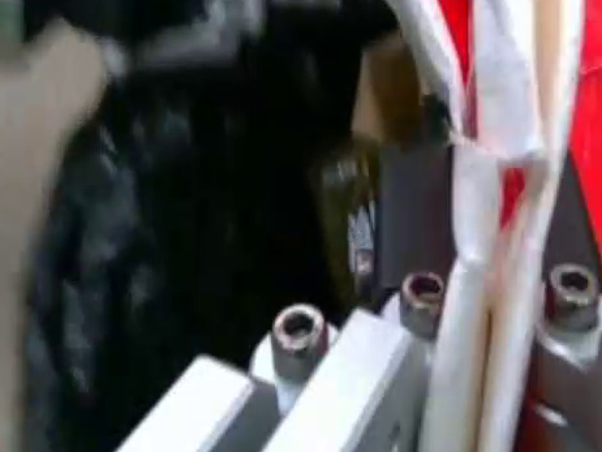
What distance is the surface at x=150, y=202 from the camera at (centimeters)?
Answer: Approximately 21.3 centimetres.
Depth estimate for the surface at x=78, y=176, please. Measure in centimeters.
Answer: Approximately 20.9 centimetres.
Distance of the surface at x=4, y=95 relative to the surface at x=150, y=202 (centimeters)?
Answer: Approximately 51.4 centimetres.
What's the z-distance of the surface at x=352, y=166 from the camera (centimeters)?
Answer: Approximately 25.0 centimetres.
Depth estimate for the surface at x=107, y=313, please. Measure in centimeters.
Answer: Approximately 20.2 centimetres.
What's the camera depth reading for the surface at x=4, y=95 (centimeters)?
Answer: Approximately 66.0 centimetres.
